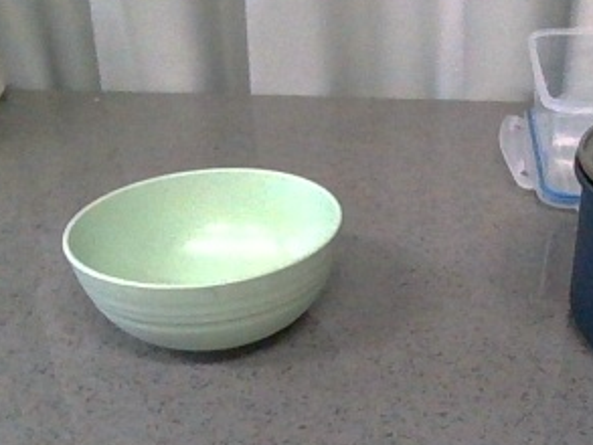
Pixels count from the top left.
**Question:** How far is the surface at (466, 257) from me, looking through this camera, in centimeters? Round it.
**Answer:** The camera is 48 cm from the surface at (466, 257).

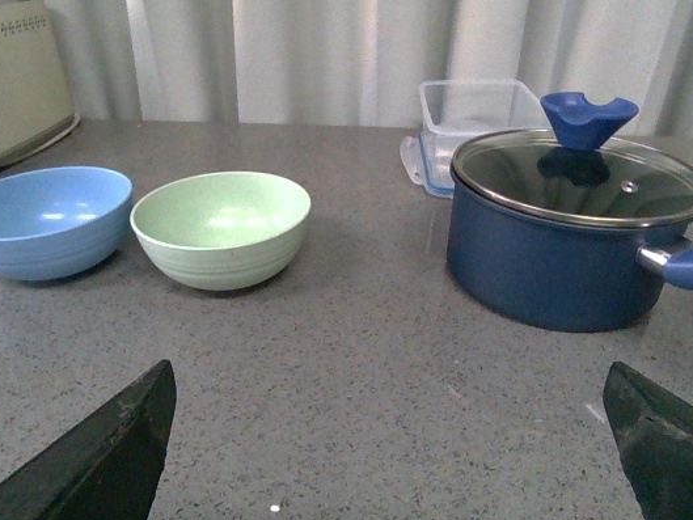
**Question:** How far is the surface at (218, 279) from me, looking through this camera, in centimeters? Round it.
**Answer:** The camera is 36 cm from the surface at (218, 279).

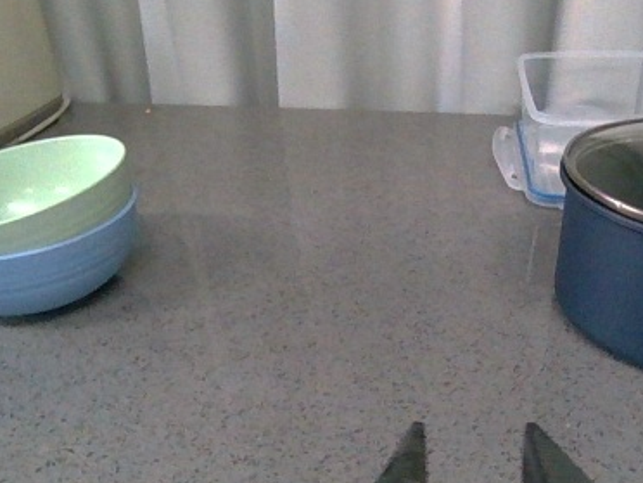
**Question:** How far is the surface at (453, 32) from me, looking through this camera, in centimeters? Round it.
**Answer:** The camera is 72 cm from the surface at (453, 32).

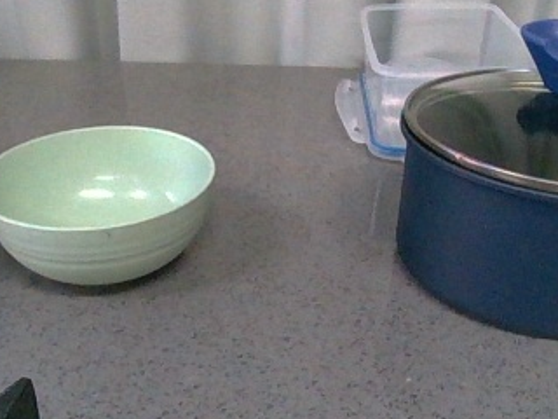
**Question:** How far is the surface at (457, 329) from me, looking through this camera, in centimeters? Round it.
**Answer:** The camera is 36 cm from the surface at (457, 329).

